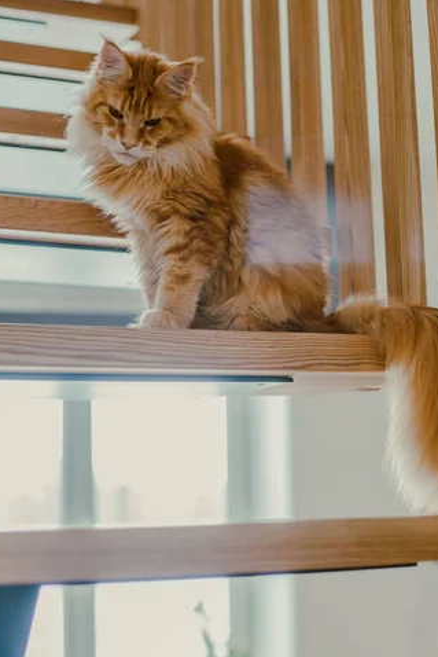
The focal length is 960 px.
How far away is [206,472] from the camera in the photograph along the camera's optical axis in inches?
172

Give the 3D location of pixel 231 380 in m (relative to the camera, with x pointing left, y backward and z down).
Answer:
(-0.02, -1.28, 0.07)

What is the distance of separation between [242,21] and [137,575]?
140cm

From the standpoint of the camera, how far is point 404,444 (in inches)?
47.6

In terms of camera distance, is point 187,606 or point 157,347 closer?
point 157,347

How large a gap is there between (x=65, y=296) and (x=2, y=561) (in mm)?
2673

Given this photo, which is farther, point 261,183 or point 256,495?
point 256,495

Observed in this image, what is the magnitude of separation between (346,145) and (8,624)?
0.90 meters

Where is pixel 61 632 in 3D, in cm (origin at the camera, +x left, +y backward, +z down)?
(67, -405, 129)

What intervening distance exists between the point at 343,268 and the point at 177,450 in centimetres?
285

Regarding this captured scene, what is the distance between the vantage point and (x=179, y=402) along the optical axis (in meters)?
1.74

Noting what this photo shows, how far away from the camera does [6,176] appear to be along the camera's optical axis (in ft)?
6.06

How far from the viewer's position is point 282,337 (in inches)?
50.1

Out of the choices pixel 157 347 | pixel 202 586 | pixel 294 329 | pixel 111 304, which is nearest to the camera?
pixel 157 347

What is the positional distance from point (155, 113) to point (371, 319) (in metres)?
0.52

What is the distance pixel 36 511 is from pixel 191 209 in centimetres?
288

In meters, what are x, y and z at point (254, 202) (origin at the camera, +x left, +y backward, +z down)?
(-0.06, -1.56, -0.21)

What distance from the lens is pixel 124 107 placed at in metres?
1.58

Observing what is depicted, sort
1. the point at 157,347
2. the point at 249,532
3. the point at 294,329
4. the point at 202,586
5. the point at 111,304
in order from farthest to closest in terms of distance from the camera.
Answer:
the point at 202,586 > the point at 111,304 > the point at 294,329 > the point at 157,347 > the point at 249,532

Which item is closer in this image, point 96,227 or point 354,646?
point 96,227

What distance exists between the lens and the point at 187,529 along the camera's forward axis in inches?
37.1

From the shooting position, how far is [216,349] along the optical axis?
1216 mm

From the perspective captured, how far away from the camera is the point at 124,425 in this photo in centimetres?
427
